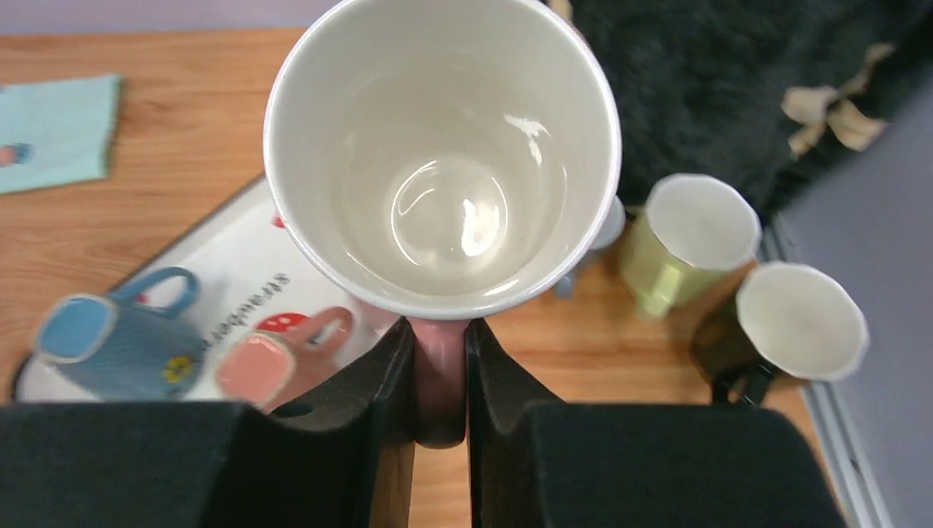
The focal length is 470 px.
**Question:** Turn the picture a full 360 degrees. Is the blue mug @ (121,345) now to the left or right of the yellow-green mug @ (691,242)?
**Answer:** left

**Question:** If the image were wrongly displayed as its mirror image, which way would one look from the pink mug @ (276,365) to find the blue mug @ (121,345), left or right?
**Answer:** right

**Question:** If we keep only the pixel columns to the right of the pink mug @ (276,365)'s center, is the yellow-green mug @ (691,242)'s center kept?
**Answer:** yes

